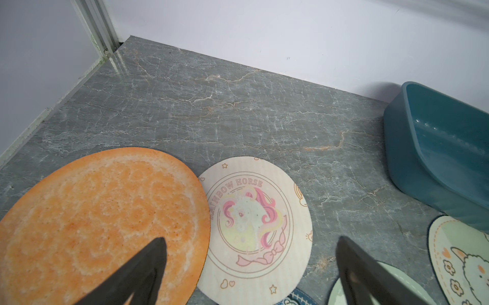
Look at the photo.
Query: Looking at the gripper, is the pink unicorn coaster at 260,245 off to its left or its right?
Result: Right
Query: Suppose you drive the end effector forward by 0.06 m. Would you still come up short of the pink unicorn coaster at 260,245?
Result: Yes
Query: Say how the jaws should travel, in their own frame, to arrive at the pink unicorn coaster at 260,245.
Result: Right: 0.019 m, then down: 0.112 m, then forward: 0.081 m
